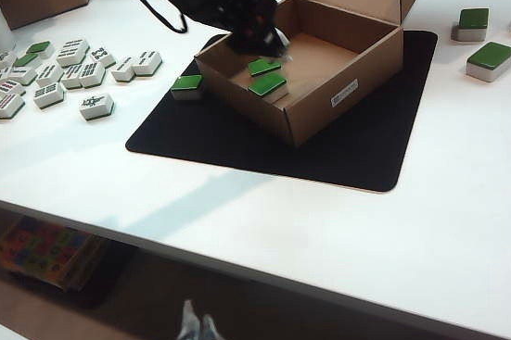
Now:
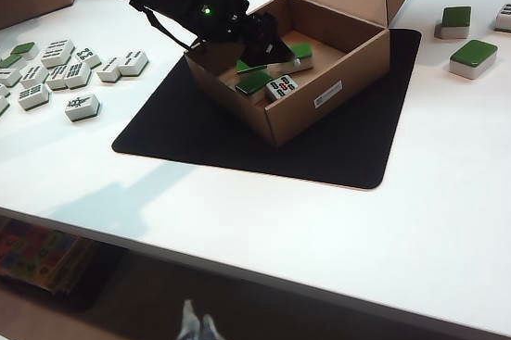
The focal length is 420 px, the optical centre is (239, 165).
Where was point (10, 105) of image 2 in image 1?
[26, 103]
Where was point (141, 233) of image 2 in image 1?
[154, 232]
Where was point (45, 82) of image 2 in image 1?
[61, 81]
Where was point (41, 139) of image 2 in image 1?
[55, 137]
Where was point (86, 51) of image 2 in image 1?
[101, 50]
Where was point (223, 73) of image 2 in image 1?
[236, 75]
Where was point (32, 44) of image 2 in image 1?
[48, 43]
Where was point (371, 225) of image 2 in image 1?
[385, 228]
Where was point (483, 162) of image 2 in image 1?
[501, 166]
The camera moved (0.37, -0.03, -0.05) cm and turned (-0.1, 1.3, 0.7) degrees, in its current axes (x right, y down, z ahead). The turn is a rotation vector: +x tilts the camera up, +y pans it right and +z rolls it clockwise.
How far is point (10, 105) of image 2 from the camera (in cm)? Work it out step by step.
Same point in image 1: (26, 103)
Lens distortion: small
Corrected for the turn = (26, 103) rotated by (0.1, -1.3, -0.7) degrees = (13, 104)
Disparity in x = 13 − 10 = 3 px, too small to triangulate
Depth ≈ 74.8 cm
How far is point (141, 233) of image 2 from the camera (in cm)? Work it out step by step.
Same point in image 1: (154, 232)
Lens distortion: small
Corrected for the turn = (154, 232) rotated by (0.1, -1.3, -0.7) degrees = (145, 233)
Disparity in x = 145 − 141 = 4 px, too small to triangulate
Depth ≈ 46.5 cm
